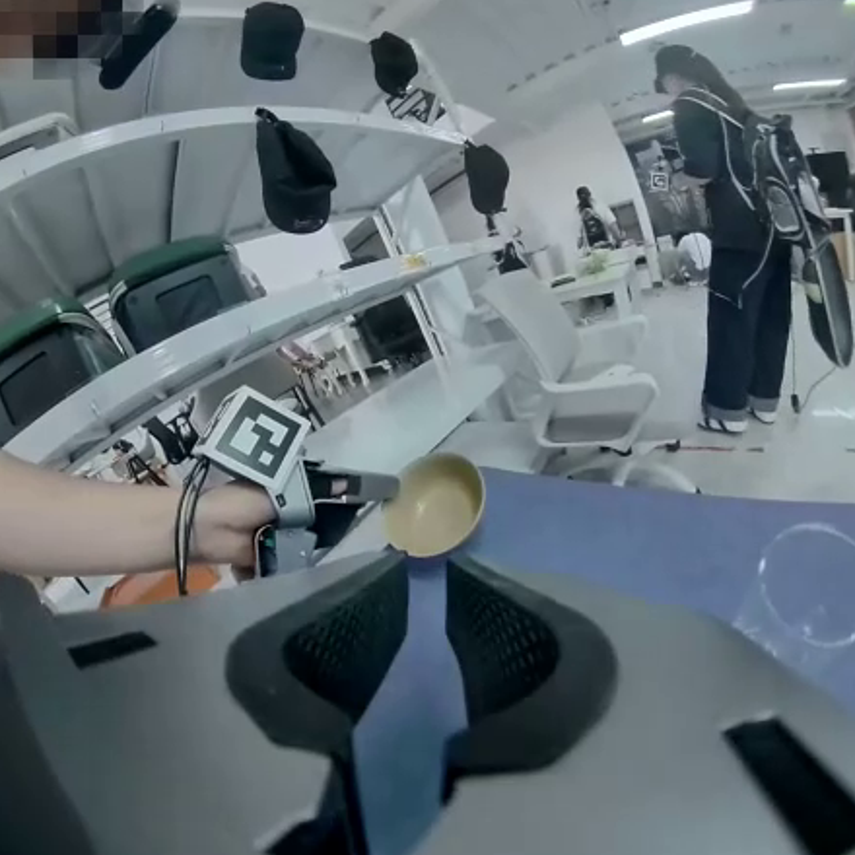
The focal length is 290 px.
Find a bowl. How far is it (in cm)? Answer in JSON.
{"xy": [438, 502], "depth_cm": 33.8}
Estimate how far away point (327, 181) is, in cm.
44.0
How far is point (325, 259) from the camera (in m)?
3.448
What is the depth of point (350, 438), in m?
0.877
